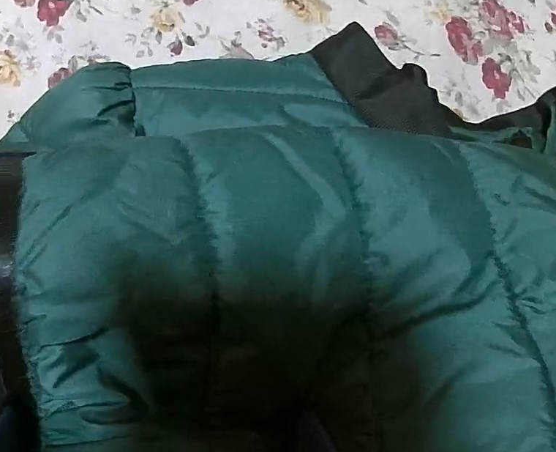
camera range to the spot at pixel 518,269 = 4.6 inches
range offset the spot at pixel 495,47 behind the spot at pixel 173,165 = 5.1 inches
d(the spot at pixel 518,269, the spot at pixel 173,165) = 3.9 inches
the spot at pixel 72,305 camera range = 3.6 inches
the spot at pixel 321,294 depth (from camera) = 4.1 inches
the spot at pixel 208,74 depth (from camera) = 7.0 inches
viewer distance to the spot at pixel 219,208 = 4.1 inches
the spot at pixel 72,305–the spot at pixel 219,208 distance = 1.6 inches
